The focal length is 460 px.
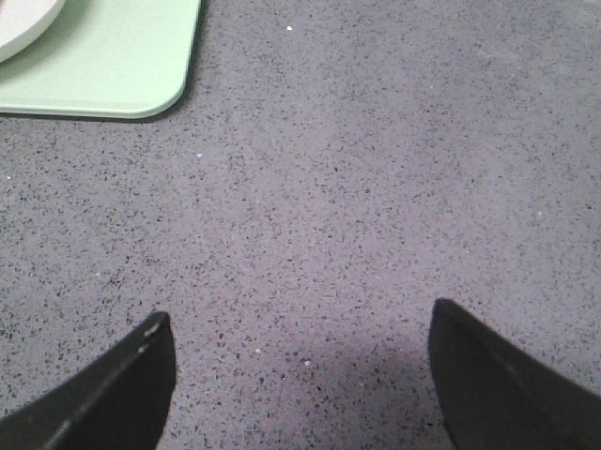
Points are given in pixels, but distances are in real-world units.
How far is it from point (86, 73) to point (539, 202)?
12.95 inches

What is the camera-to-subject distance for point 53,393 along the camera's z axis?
0.258 ft

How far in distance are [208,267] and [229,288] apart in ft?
0.06

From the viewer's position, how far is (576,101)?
13.81 inches

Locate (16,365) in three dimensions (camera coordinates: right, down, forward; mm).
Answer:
(-147, 79, 244)

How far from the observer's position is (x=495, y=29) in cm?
38.6

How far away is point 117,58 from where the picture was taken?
1.146 feet

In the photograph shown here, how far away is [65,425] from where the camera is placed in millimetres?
68

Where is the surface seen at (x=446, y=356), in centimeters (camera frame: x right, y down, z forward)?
(3.3, 3.2, 10.4)

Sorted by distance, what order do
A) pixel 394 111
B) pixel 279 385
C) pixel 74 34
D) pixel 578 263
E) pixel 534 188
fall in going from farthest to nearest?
1. pixel 74 34
2. pixel 394 111
3. pixel 534 188
4. pixel 578 263
5. pixel 279 385

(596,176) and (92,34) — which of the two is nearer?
(596,176)

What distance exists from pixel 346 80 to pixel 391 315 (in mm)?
183

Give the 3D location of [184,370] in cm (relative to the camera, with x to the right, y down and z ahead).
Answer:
(-6.0, 8.3, 24.5)

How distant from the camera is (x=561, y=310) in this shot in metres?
0.27

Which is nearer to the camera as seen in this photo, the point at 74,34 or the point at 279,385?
the point at 279,385

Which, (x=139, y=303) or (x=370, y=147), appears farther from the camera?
(x=370, y=147)

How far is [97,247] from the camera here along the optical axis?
27.8 centimetres

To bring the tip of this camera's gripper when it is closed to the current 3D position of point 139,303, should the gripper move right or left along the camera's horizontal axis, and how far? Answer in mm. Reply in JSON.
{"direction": "left", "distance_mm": 92}

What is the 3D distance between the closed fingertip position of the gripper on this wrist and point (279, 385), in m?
0.14

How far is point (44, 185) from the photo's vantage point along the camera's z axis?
0.975 ft

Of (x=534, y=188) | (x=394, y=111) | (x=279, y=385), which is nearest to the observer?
(x=279, y=385)

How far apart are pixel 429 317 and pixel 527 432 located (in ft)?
0.66

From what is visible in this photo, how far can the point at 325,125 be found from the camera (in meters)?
0.33

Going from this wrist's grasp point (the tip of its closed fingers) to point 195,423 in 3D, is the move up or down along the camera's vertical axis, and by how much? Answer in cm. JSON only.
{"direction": "down", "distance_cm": 7.3}

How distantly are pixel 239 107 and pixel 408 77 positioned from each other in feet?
0.43

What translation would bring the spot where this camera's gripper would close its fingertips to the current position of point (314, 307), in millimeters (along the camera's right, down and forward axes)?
(6, 22, 148)

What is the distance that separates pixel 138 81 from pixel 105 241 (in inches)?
5.02
